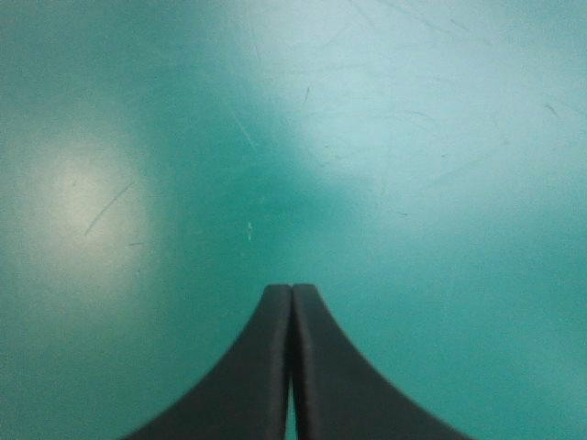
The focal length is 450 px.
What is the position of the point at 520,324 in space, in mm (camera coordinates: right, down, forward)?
(115, 64, 228)

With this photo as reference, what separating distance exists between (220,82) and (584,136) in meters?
0.17

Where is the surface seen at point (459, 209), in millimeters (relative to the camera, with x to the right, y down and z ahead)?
(80, 6, 217)

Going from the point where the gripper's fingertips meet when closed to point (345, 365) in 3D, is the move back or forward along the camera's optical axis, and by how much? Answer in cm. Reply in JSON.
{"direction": "back", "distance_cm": 4.1}

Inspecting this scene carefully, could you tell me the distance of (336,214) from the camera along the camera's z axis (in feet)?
0.70

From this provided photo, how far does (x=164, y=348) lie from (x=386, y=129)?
0.15m

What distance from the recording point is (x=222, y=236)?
0.21 m

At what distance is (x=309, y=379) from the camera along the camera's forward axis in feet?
0.25

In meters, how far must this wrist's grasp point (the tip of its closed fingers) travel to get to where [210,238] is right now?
0.10

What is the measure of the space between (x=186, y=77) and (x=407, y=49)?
0.10 meters

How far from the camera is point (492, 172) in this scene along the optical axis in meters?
0.22

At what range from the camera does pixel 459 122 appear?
0.21 m

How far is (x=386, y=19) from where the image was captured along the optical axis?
0.20 meters

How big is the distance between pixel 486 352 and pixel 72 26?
24.5 cm

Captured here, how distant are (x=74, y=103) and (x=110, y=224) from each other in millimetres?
55

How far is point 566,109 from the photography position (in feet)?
0.70

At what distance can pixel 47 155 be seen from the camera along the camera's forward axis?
0.653 ft

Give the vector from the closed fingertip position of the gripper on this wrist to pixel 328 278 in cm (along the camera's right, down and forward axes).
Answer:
(1.7, 0.7, 9.7)

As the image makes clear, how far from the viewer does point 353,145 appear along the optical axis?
0.687 ft

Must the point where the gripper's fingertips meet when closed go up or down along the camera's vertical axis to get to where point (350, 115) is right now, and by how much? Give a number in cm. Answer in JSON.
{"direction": "up", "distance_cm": 6.9}

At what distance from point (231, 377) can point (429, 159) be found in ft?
0.54

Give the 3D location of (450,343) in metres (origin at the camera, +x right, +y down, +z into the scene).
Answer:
(0.080, 0.073, 0.227)
